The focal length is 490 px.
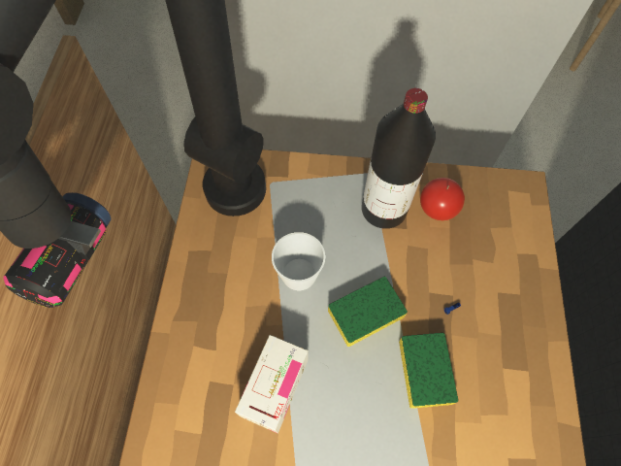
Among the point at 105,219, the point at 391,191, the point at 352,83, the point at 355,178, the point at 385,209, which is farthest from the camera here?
the point at 352,83

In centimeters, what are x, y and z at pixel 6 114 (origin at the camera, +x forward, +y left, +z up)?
(38.9, 24.1, 9.4)

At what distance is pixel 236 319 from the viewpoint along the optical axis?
84.3cm

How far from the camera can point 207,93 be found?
67.2 cm

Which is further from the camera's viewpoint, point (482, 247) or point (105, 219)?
point (482, 247)

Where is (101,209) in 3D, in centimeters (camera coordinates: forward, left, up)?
(59.8, 25.5, 2.9)

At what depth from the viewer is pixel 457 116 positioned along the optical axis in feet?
3.838

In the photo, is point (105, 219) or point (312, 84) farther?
point (312, 84)

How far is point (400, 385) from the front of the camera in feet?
2.611

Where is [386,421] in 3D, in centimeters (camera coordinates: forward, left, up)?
(77.2, -12.0, -29.7)

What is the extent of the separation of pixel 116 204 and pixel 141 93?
122.3 centimetres

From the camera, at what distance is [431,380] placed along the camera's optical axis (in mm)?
768

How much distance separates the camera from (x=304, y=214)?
3.064ft

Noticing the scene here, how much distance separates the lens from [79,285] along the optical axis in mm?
865

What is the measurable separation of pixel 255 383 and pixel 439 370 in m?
0.289

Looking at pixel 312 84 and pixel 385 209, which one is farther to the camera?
pixel 312 84

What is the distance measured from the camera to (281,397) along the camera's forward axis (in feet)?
2.356

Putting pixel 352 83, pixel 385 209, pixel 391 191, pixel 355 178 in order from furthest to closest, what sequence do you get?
pixel 352 83, pixel 355 178, pixel 385 209, pixel 391 191

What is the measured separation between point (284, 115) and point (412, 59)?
348 millimetres

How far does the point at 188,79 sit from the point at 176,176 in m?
1.258

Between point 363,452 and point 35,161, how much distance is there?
0.603 metres

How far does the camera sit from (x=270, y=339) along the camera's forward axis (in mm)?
756

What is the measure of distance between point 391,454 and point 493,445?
159 millimetres
